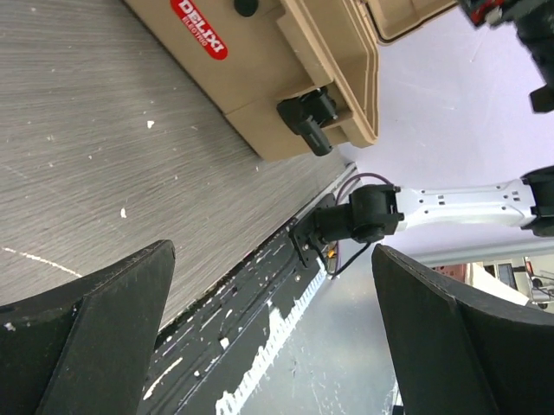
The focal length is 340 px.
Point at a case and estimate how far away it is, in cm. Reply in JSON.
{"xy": [256, 55], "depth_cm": 36.6}
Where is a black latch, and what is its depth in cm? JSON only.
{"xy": [306, 125], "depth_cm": 33.9}
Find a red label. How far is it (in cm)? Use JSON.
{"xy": [193, 19], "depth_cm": 35.1}
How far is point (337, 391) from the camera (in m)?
0.559
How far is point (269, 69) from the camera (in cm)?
37.6
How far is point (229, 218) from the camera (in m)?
0.435
